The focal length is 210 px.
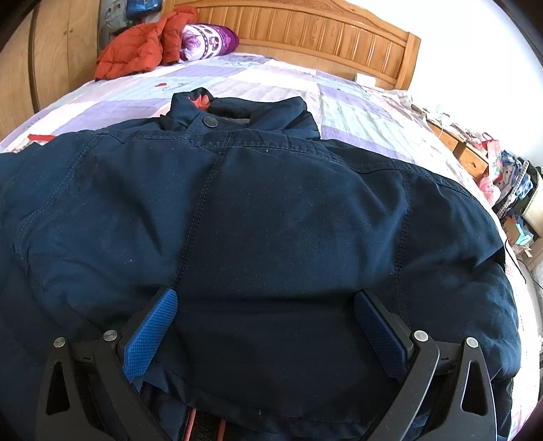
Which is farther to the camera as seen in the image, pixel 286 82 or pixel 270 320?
pixel 286 82

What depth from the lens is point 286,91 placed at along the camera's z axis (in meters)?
0.540

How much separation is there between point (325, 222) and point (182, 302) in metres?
0.092

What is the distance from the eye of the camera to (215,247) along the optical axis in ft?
0.369

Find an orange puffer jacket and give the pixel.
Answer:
(138, 49)

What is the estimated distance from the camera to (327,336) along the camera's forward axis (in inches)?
3.73

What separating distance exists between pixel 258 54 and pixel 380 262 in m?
1.619

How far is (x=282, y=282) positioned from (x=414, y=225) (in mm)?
106

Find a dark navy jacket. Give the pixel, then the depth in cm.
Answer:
[267,216], 11.7 cm

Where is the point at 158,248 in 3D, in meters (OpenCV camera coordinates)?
(-0.065, 0.016, 0.110)

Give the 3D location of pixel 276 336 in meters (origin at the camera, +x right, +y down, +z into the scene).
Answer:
(0.003, 0.057, 0.095)

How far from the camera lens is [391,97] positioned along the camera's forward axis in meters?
1.046

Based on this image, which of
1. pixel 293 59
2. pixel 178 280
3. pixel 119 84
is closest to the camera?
pixel 178 280

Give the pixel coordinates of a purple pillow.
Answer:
(211,39)

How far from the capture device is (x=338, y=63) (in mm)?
1125

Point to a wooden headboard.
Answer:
(309, 32)

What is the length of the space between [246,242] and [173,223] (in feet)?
0.149

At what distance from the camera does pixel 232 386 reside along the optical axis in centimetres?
7.7

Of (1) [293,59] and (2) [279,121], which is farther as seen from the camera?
(1) [293,59]

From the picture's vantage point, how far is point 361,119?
1.590ft

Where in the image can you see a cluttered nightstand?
(474,163)

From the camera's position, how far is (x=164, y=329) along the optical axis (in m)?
0.083
